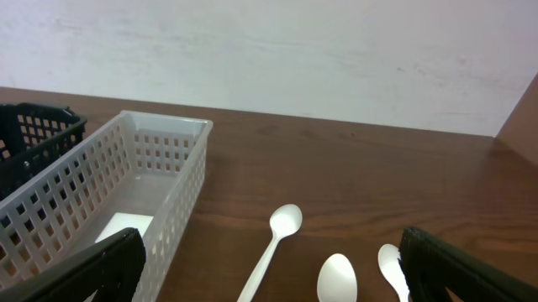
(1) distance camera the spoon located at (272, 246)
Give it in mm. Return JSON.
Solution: {"answer_mm": 302}
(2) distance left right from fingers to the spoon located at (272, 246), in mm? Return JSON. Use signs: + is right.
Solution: {"right_mm": 6}
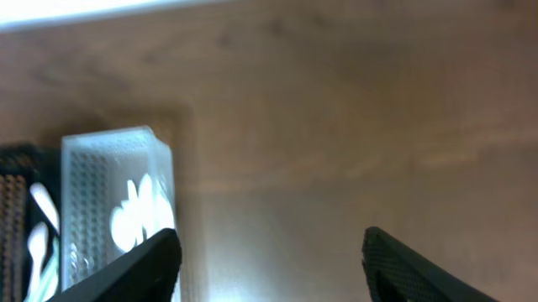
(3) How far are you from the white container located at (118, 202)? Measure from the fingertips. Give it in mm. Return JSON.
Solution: {"answer_mm": 416}
